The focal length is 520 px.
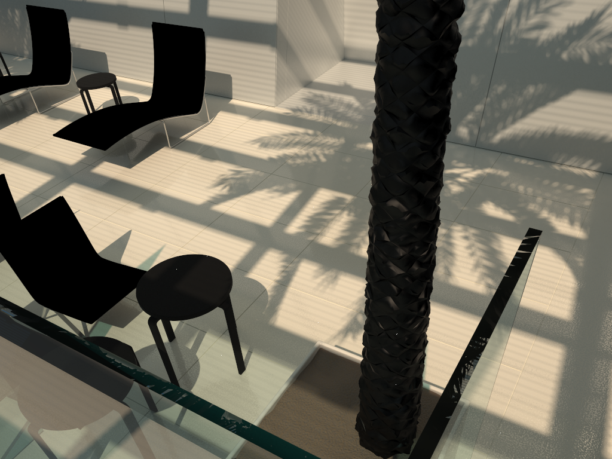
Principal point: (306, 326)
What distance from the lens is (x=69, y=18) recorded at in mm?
8889

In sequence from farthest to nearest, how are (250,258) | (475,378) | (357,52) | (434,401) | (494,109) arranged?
(357,52) > (494,109) > (250,258) > (434,401) > (475,378)

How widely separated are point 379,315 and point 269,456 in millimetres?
1634

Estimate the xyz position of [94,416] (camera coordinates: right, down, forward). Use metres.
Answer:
(-0.34, 0.14, 0.84)

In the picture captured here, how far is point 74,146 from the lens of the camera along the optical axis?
279 inches

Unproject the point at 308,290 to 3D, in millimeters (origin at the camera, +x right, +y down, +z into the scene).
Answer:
(24, -330, 4734)

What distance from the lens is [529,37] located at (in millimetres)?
5598

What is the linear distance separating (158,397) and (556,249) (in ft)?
16.6

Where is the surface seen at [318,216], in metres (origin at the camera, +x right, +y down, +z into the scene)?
(0.13, -1.17, 5.56)

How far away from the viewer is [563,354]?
403cm

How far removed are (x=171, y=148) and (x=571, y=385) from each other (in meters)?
5.57

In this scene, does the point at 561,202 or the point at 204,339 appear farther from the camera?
the point at 561,202

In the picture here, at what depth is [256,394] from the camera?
3.93 meters

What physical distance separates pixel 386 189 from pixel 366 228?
3.66m

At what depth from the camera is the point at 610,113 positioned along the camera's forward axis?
5.53m

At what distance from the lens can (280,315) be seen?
4.52 metres

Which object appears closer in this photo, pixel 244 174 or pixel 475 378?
pixel 475 378

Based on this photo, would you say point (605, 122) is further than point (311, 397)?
Yes

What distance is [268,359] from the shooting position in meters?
4.18

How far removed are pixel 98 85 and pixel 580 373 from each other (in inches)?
276

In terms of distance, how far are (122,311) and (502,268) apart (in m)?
3.48

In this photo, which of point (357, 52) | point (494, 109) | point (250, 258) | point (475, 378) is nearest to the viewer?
point (475, 378)

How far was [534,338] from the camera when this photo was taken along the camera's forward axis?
4161 mm
